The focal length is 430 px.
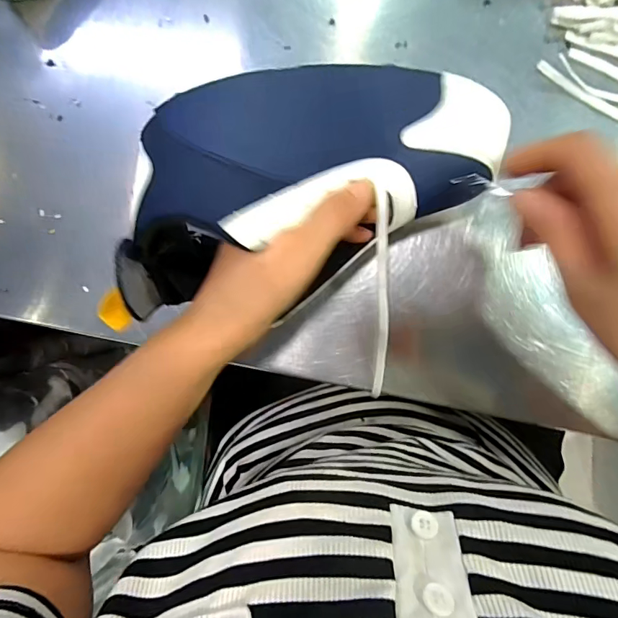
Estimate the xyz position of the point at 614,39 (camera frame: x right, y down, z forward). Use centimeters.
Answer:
(21.3, -18.8, 30.4)

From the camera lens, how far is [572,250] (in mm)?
189

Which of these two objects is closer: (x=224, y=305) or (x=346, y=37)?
(x=224, y=305)

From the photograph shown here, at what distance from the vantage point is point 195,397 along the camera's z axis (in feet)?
0.901

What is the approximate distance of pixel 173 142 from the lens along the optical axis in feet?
0.718

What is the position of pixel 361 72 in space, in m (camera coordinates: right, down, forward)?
(0.029, -0.129, 0.236)

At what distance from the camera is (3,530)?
23.9cm

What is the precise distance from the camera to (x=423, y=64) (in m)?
0.327

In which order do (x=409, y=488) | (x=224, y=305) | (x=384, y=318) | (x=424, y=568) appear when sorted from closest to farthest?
(x=424, y=568) < (x=409, y=488) < (x=224, y=305) < (x=384, y=318)

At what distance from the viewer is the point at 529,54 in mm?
313

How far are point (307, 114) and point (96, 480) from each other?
242 mm

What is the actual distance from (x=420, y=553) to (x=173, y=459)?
717mm

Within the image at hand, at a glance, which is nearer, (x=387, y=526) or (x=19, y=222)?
(x=387, y=526)

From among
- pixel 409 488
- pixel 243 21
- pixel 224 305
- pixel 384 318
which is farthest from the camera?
pixel 243 21

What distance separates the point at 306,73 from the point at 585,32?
218 mm

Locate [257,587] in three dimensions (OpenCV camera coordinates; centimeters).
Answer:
(-2.0, 10.8, 16.9)

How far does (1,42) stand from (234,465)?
0.407 m

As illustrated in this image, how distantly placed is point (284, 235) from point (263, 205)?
18 millimetres

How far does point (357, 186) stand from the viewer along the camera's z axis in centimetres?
24.5

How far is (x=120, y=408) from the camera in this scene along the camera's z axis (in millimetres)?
252

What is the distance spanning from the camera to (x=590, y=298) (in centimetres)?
18.0

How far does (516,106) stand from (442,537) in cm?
29.5
